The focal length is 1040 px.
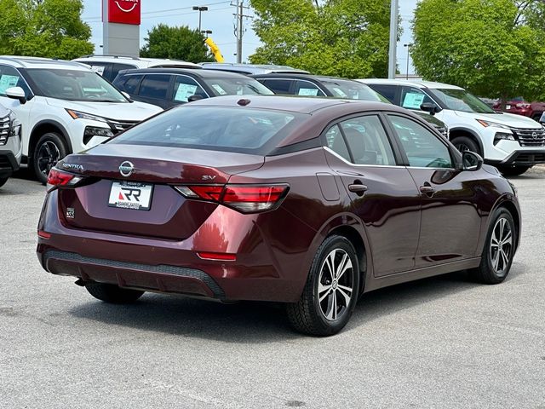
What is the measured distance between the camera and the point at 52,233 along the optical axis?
6.47 metres

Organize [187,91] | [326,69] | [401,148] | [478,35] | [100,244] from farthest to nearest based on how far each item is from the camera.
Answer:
[326,69] → [478,35] → [187,91] → [401,148] → [100,244]

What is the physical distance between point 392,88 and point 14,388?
17.3 metres

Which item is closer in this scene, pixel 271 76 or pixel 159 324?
pixel 159 324

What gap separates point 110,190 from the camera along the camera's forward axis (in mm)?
6254

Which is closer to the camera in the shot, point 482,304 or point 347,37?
point 482,304

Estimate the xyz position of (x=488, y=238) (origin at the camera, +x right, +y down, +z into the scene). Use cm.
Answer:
(176, 27, 848)

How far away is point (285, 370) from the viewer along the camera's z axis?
563cm

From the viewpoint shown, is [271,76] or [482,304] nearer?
[482,304]

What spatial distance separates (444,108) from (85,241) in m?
15.0

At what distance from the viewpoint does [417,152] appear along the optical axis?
303 inches

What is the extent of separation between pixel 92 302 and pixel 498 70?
119ft

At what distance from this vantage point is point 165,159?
6082 millimetres

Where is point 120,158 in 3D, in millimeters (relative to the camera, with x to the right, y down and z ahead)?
(-908, -277, 6227)

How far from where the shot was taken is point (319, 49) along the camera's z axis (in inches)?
2470

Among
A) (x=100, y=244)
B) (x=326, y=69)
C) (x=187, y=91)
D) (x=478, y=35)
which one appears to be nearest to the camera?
(x=100, y=244)

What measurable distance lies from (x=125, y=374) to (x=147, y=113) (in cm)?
1039

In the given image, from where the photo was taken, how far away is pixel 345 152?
6.84m

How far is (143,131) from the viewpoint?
6.95 meters

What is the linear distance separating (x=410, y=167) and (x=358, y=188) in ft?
2.87

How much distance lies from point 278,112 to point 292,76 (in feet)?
46.8

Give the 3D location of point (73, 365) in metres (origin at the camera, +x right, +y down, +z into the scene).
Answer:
(-1.06, 0.86, 5.55)

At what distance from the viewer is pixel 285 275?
20.0 ft
